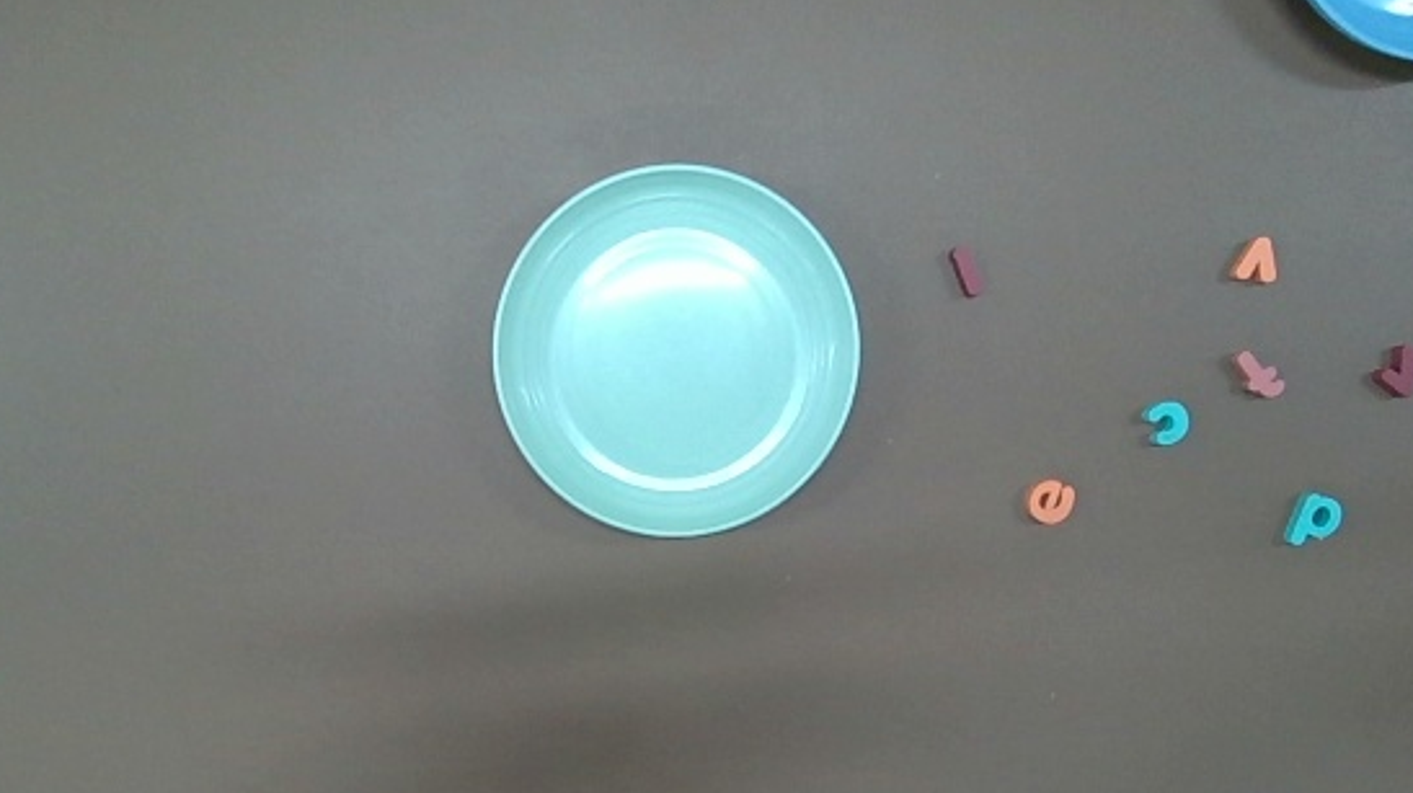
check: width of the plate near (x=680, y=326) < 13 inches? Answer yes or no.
Yes
